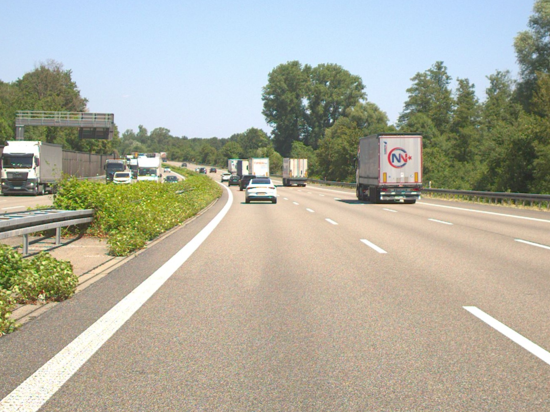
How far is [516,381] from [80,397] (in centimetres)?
324

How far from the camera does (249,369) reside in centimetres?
1126

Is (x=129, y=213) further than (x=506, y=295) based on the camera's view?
Yes

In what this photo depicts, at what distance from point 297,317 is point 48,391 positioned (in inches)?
225

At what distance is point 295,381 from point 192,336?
2.83 metres

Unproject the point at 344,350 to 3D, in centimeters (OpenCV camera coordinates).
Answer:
(61, 126, 1254)

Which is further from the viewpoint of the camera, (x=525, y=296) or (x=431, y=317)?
(x=525, y=296)

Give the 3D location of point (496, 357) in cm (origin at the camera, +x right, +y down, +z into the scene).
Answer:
(189, 128, 1214)

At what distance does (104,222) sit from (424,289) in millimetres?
15392

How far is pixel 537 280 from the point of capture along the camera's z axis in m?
20.9

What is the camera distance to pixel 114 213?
111ft

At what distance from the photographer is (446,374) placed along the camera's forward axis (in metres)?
11.1

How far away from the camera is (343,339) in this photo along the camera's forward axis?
13.4 metres

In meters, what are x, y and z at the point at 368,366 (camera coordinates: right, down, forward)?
(0.76, 1.30, 11.60)

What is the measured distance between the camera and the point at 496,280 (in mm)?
21202

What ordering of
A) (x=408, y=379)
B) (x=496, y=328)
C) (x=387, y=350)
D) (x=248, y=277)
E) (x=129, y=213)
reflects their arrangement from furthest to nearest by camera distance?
(x=129, y=213)
(x=248, y=277)
(x=496, y=328)
(x=387, y=350)
(x=408, y=379)

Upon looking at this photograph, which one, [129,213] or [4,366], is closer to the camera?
[4,366]

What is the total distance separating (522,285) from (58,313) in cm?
730

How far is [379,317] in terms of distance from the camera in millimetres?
15611

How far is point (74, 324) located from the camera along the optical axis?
14634 mm

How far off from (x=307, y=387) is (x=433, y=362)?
71.1 inches

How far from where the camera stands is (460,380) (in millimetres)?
10704

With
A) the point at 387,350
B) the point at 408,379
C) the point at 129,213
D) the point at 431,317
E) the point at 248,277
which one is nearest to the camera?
the point at 408,379
